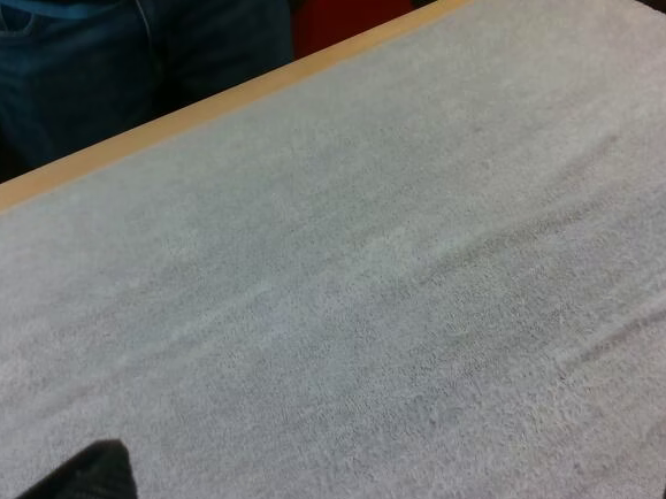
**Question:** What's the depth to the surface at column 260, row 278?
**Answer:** I'd say 56.0 cm.

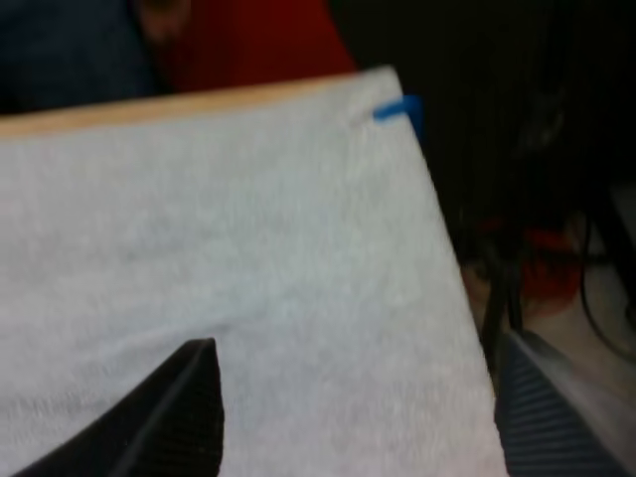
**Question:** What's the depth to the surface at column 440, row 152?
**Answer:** I'd say 112.5 cm.

